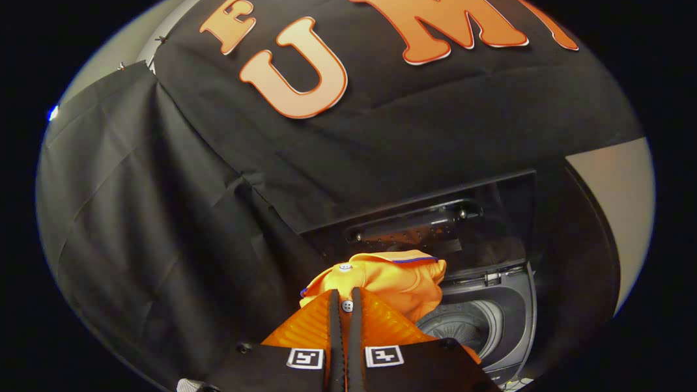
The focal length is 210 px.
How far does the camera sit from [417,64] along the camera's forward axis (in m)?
0.38

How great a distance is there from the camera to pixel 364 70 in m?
0.43

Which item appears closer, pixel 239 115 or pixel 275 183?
pixel 239 115

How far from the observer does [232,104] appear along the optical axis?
56.1cm

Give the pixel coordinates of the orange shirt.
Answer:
(388,278)

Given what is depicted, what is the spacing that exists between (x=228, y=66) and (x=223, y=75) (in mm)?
45

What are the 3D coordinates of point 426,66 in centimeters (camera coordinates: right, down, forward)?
(18.7, -35.2, 37.7)

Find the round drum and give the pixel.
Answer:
(466, 331)

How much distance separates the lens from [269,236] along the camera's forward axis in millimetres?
748

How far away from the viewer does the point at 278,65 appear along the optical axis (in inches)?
17.55

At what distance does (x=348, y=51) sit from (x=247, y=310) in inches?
37.42

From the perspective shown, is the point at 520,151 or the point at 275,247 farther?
the point at 275,247

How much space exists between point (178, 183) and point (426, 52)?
813 mm

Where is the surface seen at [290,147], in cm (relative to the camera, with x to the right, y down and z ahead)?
(-19.5, -18.8, 67.1)

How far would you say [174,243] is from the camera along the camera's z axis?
1.439 ft

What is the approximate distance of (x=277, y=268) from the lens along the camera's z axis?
0.73 m

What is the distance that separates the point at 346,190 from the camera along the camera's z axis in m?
0.75

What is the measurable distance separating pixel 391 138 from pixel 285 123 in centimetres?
33.0

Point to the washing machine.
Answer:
(496, 317)

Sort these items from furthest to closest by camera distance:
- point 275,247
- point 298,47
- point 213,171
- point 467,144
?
1. point 275,247
2. point 213,171
3. point 467,144
4. point 298,47
